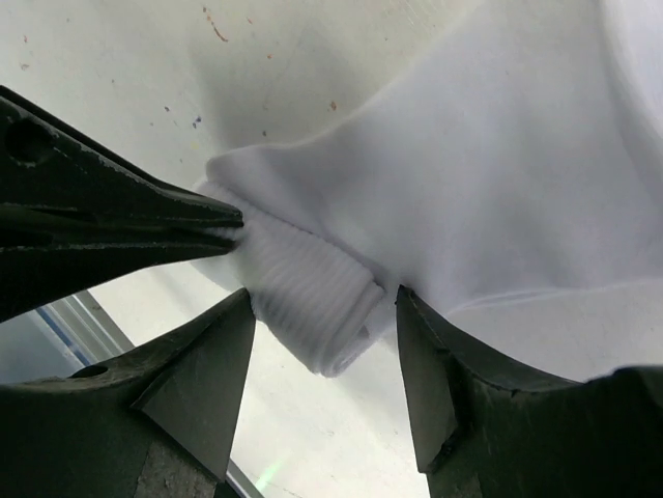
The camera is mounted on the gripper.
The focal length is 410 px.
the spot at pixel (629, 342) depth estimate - 12.5 centimeters
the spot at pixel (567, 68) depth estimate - 10.0 centimeters
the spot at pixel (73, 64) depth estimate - 18.1 centimeters
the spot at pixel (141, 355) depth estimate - 8.7 centimeters
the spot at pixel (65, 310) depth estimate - 30.3 centimeters
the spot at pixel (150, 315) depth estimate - 25.3 centimeters
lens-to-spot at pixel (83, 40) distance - 17.2 centimeters
